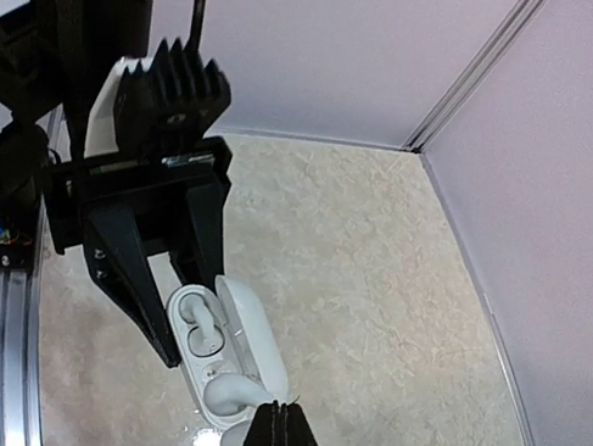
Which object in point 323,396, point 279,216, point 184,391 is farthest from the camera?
point 279,216

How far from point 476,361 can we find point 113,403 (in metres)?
0.555

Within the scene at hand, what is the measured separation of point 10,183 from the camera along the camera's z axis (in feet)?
1.178

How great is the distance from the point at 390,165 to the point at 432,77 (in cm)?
19.6

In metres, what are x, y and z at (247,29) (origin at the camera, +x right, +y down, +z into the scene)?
(-0.070, -0.286, 0.569)

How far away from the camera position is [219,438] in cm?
42.6

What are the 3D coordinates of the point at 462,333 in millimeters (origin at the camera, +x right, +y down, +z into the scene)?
(281, 187, 652)

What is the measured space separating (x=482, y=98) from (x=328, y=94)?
0.313m

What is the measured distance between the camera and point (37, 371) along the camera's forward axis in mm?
380

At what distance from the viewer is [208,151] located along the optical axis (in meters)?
0.215

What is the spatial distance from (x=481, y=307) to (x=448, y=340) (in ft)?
0.388

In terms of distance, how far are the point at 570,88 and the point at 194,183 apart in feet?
2.168

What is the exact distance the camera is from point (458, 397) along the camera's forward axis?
0.580 m

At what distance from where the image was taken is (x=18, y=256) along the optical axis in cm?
42.9

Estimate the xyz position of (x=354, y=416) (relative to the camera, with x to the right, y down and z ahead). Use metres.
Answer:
(0.079, 0.254, 0.505)

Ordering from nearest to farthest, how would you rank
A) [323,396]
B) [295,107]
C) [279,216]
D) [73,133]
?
[73,133]
[323,396]
[279,216]
[295,107]

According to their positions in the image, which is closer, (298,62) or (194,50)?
(194,50)

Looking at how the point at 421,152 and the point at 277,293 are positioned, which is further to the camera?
the point at 421,152

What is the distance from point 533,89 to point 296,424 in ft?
2.458

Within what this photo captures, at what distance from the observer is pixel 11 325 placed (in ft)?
1.282

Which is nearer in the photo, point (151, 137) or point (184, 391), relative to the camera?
point (151, 137)

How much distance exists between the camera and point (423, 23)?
63.1 centimetres

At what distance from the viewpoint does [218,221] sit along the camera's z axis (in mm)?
195
